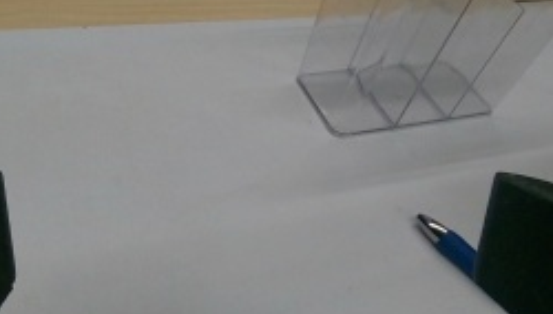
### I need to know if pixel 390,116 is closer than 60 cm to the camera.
Yes.

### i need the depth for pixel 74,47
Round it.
Around 30 cm.

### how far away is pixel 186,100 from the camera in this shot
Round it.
Around 29 cm.

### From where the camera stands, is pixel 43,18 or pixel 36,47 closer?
Pixel 36,47.

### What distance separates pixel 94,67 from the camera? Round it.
Around 29 cm.

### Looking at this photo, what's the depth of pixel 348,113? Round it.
Around 30 cm.

